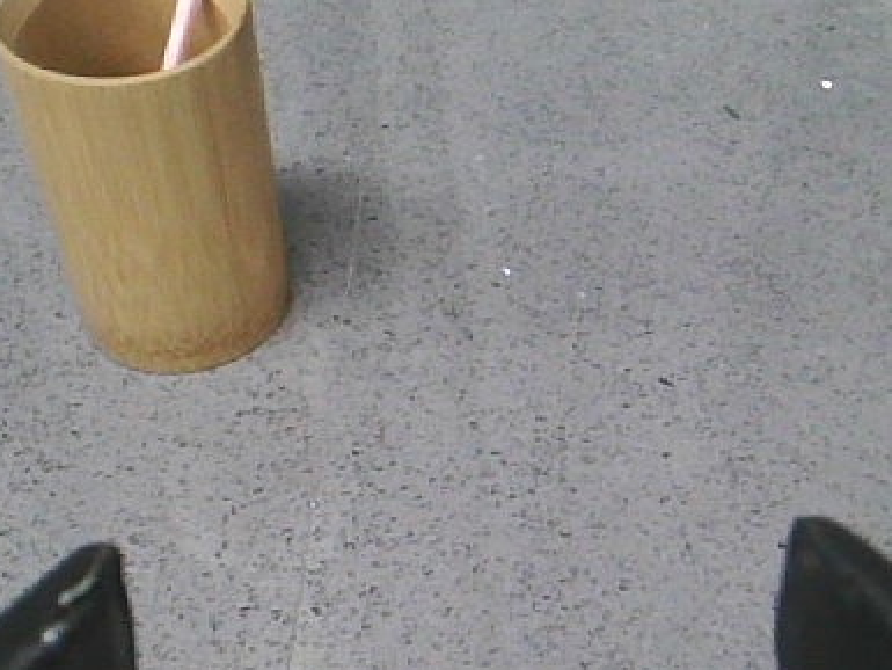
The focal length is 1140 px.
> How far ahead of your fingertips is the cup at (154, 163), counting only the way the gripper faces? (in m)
0.235
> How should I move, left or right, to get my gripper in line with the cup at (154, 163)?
left
